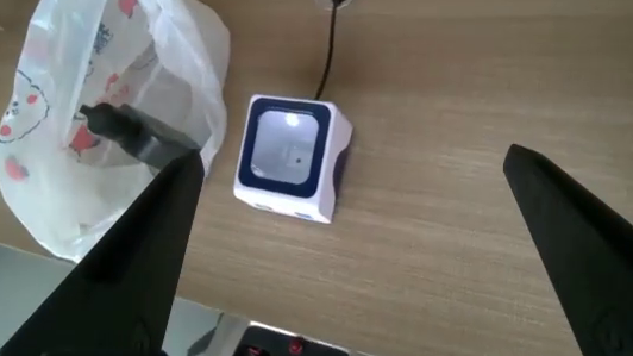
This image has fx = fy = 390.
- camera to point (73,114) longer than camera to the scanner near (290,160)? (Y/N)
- Y.
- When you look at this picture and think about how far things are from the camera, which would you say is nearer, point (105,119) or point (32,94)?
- Point (105,119).
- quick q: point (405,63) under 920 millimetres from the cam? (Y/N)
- Y.
